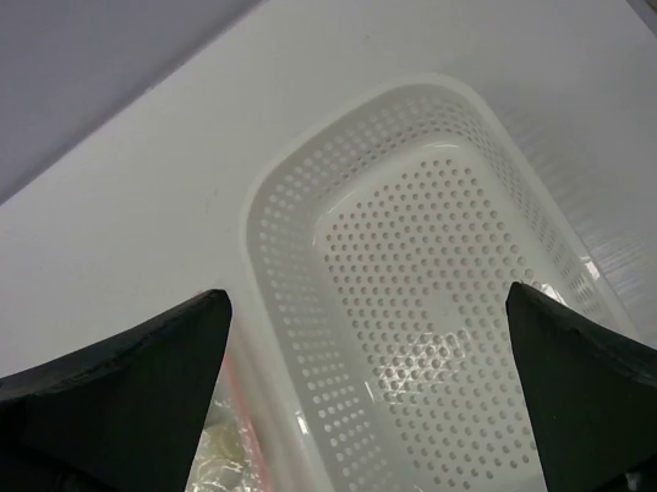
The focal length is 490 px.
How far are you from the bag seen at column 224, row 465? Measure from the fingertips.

16 in

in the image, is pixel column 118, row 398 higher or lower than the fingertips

lower

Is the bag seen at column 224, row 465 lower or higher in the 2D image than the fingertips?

lower

